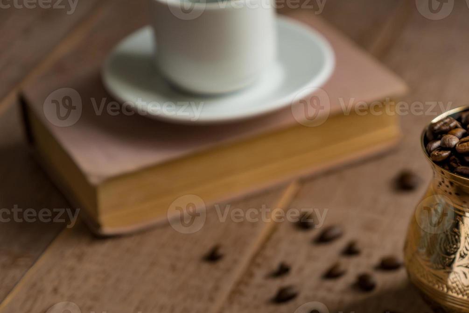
Question: depth from camera for the white saucer at pixel (238, 105)
A. 1045mm B. 597mm
Answer: B

Question: Need the white saucer at pixel (238, 105)'s length.
A. 248mm B. 506mm C. 1033mm D. 121mm
Answer: D

